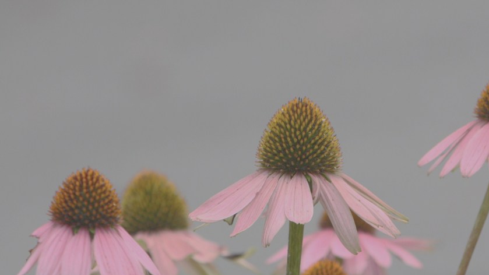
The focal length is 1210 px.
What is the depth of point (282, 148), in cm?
46.8
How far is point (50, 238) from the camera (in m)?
0.449
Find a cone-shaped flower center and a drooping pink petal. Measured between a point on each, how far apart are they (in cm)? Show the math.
Cone-shaped flower center: pixel (299, 141), depth ≈ 46.9 cm
Drooping pink petal: pixel (230, 198), depth ≈ 45.0 cm
Offset in the image plane ≈ 3.4 cm
Depth offset = 46.9 - 45.0 = 1.9 cm
Straight-line distance = √(offset in the image plane² + depth offset²) = √(3.4² + 1.9²) = 3.9 cm
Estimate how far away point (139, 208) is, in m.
0.689
